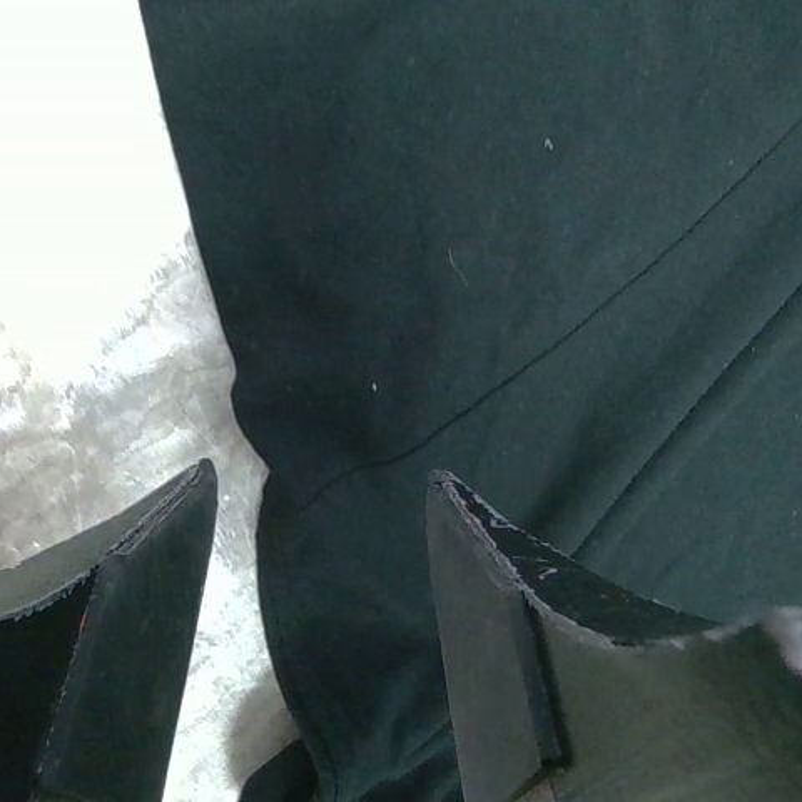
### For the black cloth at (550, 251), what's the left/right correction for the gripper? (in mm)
68 millimetres right

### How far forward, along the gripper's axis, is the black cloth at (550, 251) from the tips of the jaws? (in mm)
84 millimetres

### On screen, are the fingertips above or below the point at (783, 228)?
below

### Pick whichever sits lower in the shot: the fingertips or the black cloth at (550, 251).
the fingertips

